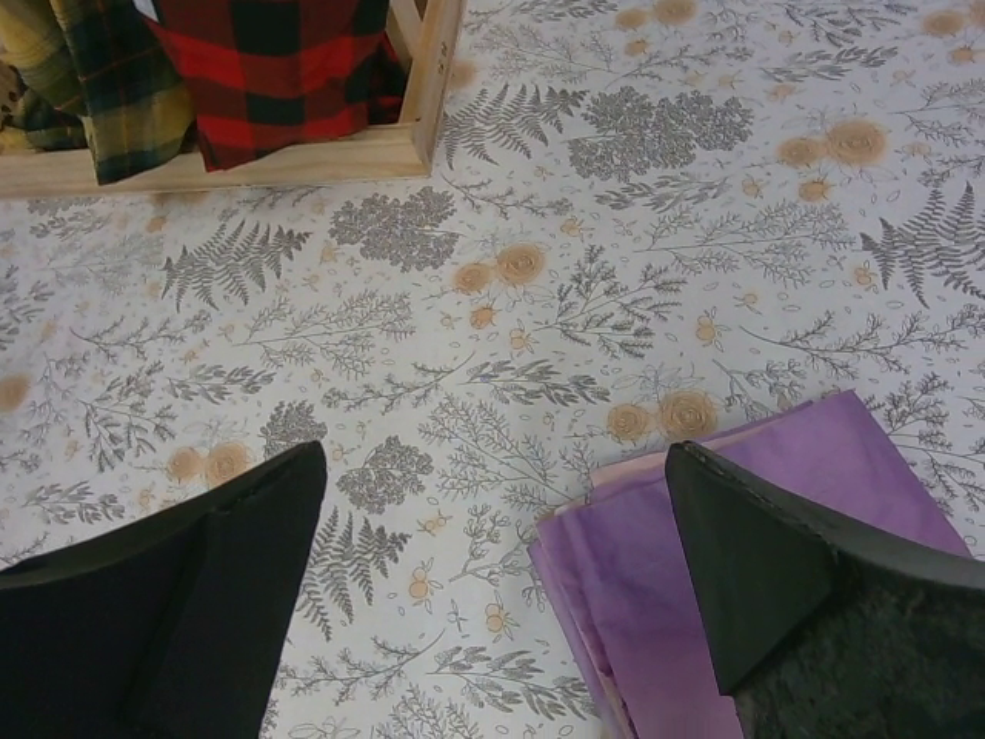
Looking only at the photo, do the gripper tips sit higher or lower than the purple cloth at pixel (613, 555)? higher
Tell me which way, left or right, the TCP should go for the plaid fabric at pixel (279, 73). left
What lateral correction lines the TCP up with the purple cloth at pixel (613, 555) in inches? right 2.9
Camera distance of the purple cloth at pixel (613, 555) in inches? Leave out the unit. 14.8
